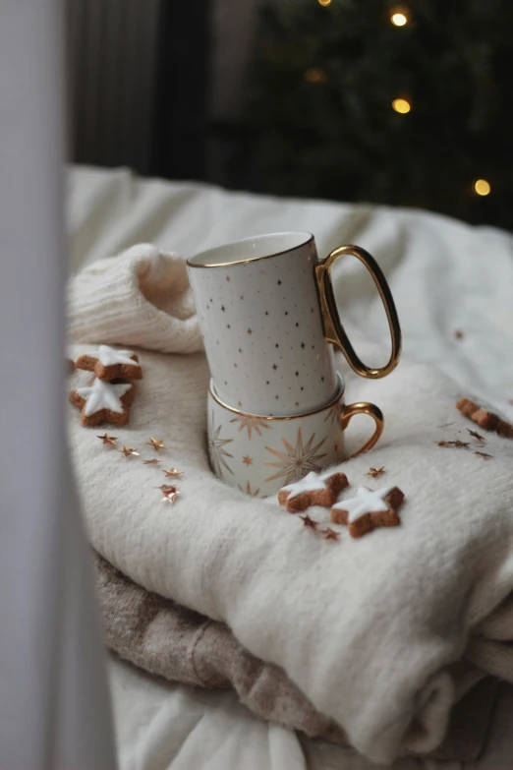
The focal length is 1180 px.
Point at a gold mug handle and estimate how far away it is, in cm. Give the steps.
Location: (334, 317)
Endpoints: (335, 249), (377, 378)
Apparent size = √((377 − 335)² + (378 − 249)²) = 136 px
Real size ≈ 8.8 cm
Distance from the camera = focal length × real size ÷ apparent size = 1180 × 8.8 ÷ 136 = 76.4 cm
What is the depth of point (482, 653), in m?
0.674
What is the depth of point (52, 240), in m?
0.534
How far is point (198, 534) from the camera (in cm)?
68.0
